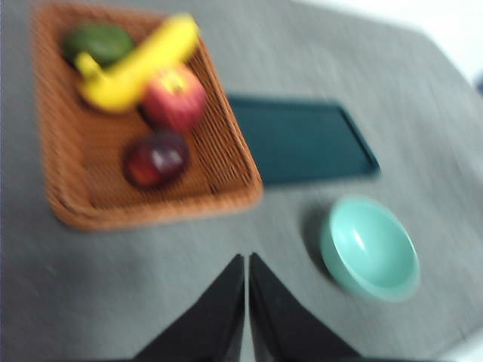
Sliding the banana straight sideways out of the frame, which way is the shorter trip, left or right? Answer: left
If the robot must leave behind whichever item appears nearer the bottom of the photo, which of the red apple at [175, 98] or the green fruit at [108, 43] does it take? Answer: the green fruit
